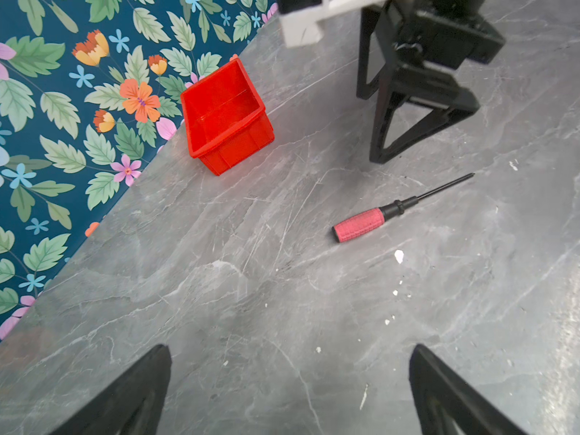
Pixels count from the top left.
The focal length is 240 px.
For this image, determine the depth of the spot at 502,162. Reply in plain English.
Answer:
Around 10.1 inches.
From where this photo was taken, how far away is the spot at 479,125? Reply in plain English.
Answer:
Looks like 11.3 inches.
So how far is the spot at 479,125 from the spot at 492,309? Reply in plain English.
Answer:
It's about 8.0 inches.
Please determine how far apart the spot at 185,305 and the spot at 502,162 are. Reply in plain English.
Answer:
Looks like 16.1 inches.
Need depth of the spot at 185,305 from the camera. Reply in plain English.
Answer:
Around 12.8 inches.
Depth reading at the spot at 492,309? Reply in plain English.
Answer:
8.0 inches.
